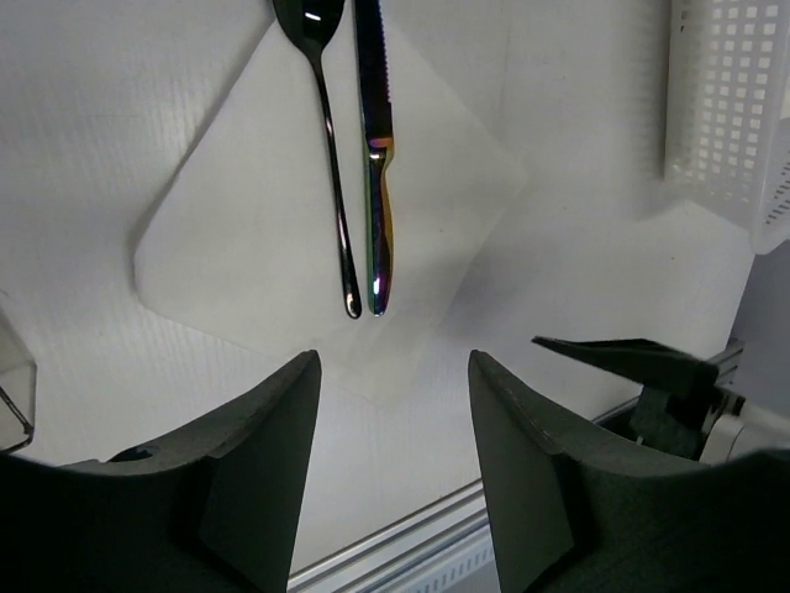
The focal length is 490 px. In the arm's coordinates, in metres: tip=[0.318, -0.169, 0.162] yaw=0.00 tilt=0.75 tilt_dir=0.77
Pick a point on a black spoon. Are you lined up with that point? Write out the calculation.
Black spoon: at (309, 21)
Where the gripper would land if lowered straight down: (245, 249)
Gap right in the image ~ 0.041 m
Gap up in the image ~ 0.111 m
Image right, in the arm's axes = (cos(yaw), sin(yaw)) = (cos(0.00), sin(0.00)) = (1.000, 0.000)
Image up, in the arm's axes = (-sin(yaw), cos(yaw)) = (0.000, 1.000)
Move = gap right * image right + gap up * image up = 0.041 * (1.000, 0.000) + 0.111 * (0.000, 1.000) = (0.041, 0.111) m
Target = tip + move = (0.318, -0.169) + (0.041, 0.111) = (0.359, -0.058) m
Length of the move = sqrt(0.041**2 + 0.111**2) = 0.118 m
Lined up (within 0.02 m)? 0.118 >= 0.02, so no
